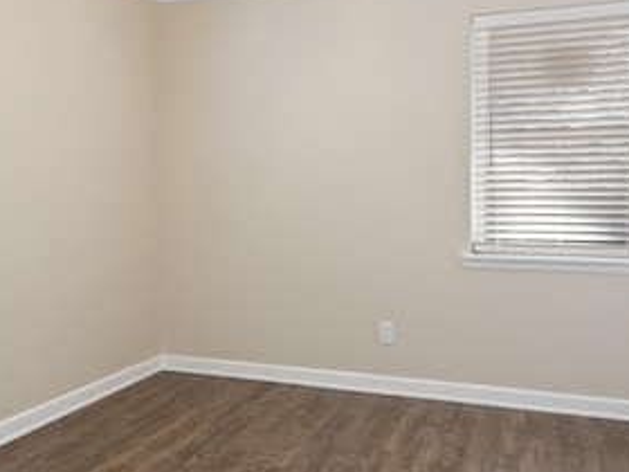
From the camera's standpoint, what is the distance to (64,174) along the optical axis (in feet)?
12.1

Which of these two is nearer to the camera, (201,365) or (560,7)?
(560,7)

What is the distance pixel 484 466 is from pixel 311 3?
2830 millimetres

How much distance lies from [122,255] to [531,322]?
2496 millimetres

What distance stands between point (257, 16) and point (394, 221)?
1.60 meters

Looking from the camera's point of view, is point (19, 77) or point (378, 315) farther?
point (378, 315)

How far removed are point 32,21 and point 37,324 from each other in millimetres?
1584

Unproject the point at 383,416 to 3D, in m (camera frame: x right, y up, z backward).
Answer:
(0.37, -0.98, -3.76)

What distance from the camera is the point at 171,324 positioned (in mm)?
4650

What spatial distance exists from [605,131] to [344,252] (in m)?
1.65

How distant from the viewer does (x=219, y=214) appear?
449 cm

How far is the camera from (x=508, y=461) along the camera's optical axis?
3163mm

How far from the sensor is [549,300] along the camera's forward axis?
3.82 metres

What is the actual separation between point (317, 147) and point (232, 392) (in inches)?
63.4

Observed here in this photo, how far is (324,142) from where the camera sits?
4.22 m

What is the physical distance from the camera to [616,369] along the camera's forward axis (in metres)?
3.73

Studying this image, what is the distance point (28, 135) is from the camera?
11.2 ft

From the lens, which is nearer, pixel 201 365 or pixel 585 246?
pixel 585 246

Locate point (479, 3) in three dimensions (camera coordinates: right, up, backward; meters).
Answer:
(0.95, 1.35, -3.84)

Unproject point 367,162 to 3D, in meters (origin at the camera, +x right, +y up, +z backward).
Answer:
(0.32, 0.46, -4.13)

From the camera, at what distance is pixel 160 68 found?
4.54 meters
